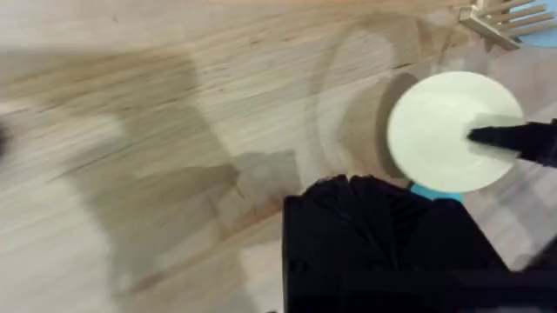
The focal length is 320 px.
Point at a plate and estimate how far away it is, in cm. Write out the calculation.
Position in the image: (457, 103)
Endpoints: (455, 72), (455, 191)
Span in the image = 191 - 72 = 119 px
Actual span ≈ 11.9 cm
Distance = focal length × actual span / span in the image = 320 × 11.9 / 119 = 32.0 cm
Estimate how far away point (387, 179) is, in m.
0.352
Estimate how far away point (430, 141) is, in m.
0.327
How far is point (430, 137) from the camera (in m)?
0.326
